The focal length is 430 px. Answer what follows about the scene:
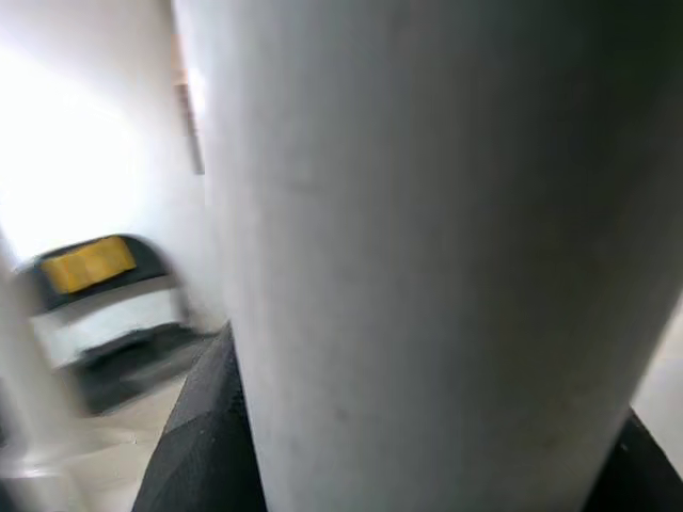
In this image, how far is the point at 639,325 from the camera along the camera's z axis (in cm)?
5.4

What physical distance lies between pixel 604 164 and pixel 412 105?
0.066 feet

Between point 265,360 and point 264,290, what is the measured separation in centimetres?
1.1

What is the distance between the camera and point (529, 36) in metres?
0.038

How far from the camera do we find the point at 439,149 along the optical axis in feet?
0.138

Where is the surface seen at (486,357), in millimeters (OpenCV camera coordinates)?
(17, 12, 50)

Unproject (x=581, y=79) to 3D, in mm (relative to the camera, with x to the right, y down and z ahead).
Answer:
(22, -16, 39)

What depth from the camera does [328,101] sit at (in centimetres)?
4.3

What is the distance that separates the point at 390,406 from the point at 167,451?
3.2cm

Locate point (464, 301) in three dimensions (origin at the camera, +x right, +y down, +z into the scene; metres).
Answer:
(0.014, 0.005, 0.047)

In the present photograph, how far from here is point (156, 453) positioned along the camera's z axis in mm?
60

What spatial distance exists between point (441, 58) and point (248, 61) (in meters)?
0.020

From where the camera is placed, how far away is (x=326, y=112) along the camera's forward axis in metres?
0.043

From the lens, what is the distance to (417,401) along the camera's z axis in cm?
5.3

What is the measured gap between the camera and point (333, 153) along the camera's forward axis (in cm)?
4.4

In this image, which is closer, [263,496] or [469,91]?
[469,91]

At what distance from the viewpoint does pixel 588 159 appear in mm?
42

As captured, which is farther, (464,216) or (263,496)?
(263,496)

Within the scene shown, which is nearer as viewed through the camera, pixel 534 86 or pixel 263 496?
pixel 534 86

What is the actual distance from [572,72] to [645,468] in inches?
2.34

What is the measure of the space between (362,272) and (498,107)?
22 mm
